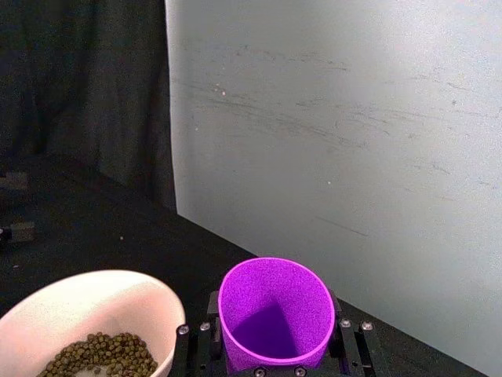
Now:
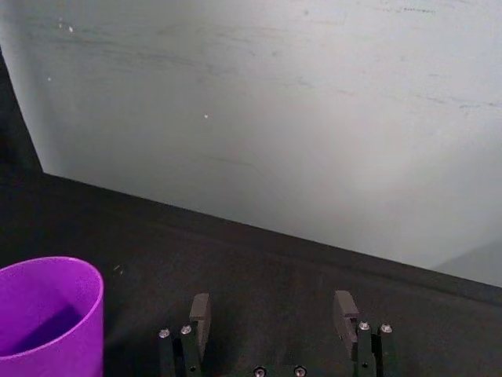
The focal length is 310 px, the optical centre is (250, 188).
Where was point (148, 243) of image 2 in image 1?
hidden
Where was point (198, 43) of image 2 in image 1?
[334, 117]
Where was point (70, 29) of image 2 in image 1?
[223, 93]
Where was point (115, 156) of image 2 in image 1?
[236, 201]
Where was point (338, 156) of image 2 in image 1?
[468, 247]
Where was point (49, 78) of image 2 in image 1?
[196, 129]
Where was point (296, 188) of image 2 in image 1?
[412, 269]
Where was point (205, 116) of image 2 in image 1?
[328, 183]
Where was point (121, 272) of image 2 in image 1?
hidden
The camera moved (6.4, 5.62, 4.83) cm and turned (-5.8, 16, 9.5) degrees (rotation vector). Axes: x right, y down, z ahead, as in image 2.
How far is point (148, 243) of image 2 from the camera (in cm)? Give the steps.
In image 1: hidden, so can't triangulate
Depth ≈ 33.3 cm
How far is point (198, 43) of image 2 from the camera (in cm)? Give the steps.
In image 1: (334, 117)
Lens distortion: small
With the camera's turn undone = (334, 117) rotated by (5.8, -16, -9.5) degrees = (232, 80)
Shift in y = 80 - 43 = 37 px
Pixels from centre = 80 - 188 = -108 px
Depth = (focal length · move down - pixels from centre · move ahead) / shift = (310 · 5.62 - (-108) · 4.83) / 37 = (1742.2 - (-521.64)) / 37 = 2263.84 / 37 = 61.2 cm
